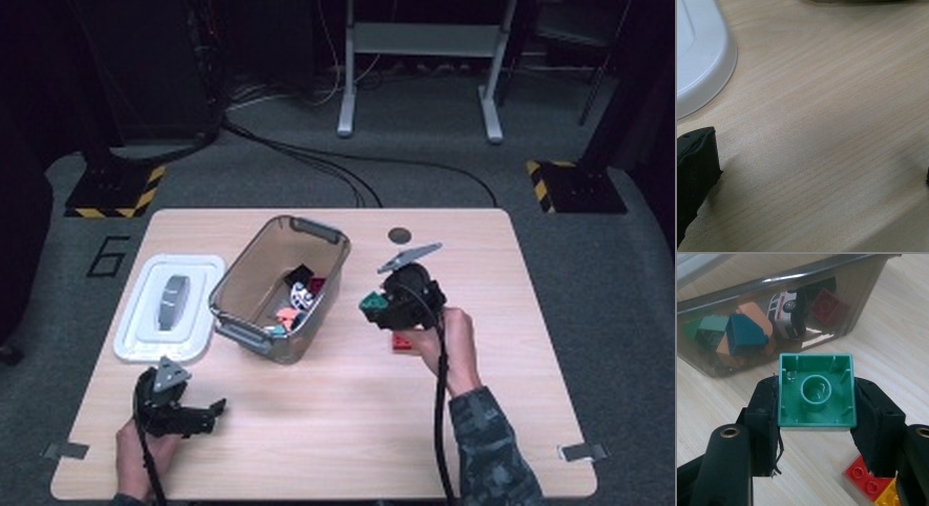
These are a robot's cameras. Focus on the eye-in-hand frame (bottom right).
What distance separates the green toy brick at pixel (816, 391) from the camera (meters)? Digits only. 0.101
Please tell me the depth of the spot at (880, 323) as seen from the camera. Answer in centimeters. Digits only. 28.9
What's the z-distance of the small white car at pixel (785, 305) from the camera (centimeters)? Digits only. 18.1
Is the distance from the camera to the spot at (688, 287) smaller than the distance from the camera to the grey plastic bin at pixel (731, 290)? No
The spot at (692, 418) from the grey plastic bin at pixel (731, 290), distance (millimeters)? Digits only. 159
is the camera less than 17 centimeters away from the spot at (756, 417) Yes
